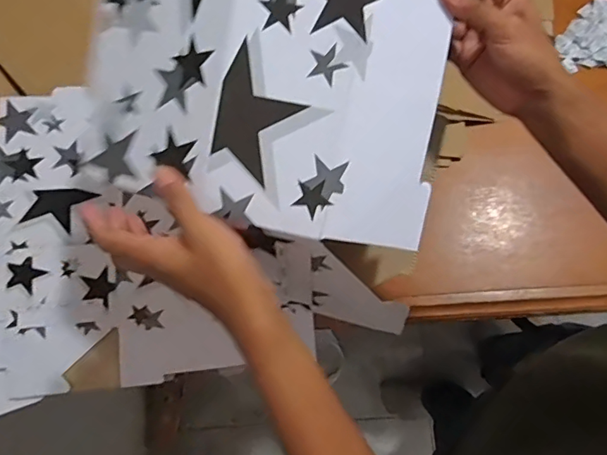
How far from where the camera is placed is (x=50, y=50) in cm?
84.7

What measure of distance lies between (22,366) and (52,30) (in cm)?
53.6

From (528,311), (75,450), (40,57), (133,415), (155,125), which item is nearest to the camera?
(155,125)

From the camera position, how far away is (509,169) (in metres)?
0.769

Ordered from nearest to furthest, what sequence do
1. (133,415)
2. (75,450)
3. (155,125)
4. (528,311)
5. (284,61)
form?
(284,61)
(155,125)
(528,311)
(75,450)
(133,415)

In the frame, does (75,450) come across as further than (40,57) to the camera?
Yes

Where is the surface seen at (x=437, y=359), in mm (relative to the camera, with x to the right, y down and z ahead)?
(433, 422, 1563)

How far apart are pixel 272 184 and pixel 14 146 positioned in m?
0.566

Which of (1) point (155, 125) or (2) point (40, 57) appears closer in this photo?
(1) point (155, 125)

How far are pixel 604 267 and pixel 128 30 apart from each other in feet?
2.345

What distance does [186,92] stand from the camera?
0.403m

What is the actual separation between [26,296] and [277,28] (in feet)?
1.896

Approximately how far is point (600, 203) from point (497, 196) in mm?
360

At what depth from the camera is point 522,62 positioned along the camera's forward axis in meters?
0.352

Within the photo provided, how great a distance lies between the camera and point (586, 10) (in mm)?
829

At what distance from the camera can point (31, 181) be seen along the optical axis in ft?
2.527

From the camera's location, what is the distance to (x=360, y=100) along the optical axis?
1.198 feet

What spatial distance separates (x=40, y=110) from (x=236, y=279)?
59.4 cm

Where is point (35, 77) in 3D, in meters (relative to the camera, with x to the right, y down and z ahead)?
(-0.424, -0.243, 0.821)

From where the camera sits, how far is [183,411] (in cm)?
144.8

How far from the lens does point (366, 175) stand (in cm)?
37.7

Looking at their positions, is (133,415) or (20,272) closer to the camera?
(20,272)

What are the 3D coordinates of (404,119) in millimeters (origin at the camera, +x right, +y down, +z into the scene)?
(79, -85, 369)
